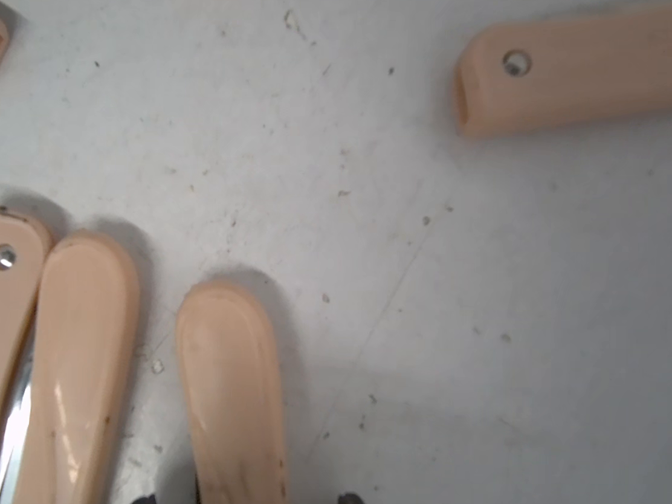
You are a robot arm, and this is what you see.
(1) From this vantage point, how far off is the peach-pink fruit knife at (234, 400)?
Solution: 83 mm
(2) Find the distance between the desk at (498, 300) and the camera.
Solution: 104 mm
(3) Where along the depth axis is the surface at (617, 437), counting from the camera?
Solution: 105 mm
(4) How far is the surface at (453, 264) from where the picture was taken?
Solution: 103 mm
